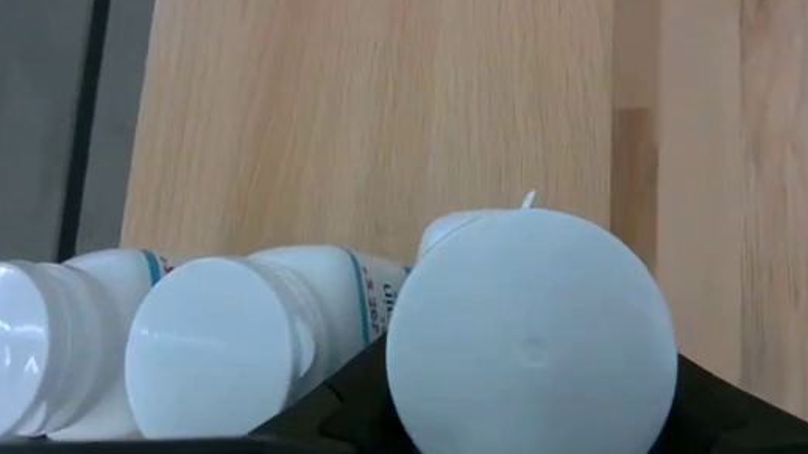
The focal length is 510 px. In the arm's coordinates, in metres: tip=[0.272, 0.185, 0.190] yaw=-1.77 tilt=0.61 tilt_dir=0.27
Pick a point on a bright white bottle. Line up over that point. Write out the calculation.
Bright white bottle: at (531, 356)
Spot straight below the gripper: (499, 341)
Gap right in the picture ≈ 0.014 m
Gap up in the picture ≈ -0.002 m
Picture right, in the arm's axes = (cos(yaw), sin(yaw)) = (cos(-1.77), sin(-1.77)) = (-0.198, -0.980)
Picture up, in the arm's axes = (-sin(yaw), cos(yaw)) = (0.980, -0.198)
Move = gap right * picture right + gap up * picture up = 0.014 * (-0.198, -0.980) + (-0.002) * (0.980, -0.198) = (-0.005, -0.013) m
Goal = tip + move = (0.272, 0.185) + (-0.005, -0.013) = (0.267, 0.172) m
Length of the move = sqrt((-0.005)^2 + (-0.013)^2) = 0.014 m
Lined up before moving (within 0.02 m)? 0.014 < 0.02, so yes
